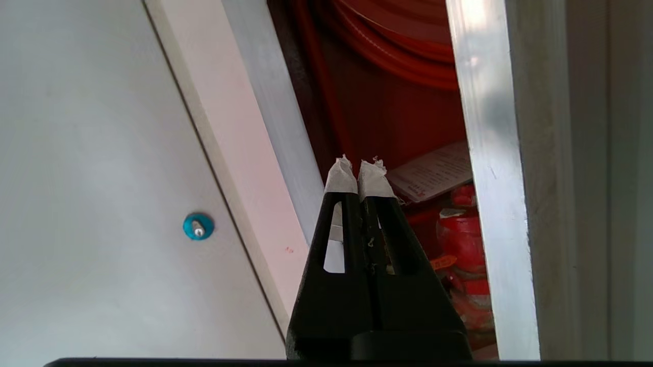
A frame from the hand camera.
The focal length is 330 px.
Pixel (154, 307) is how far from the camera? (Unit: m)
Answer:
Maybe 0.544 meters.
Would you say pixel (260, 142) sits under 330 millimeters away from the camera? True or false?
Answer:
false
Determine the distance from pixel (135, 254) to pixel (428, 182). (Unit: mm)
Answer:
~463 millimeters
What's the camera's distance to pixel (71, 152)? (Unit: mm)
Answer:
479 millimeters.
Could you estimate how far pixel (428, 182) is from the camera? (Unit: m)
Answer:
I'd say 0.422 meters.
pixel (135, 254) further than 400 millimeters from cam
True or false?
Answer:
true
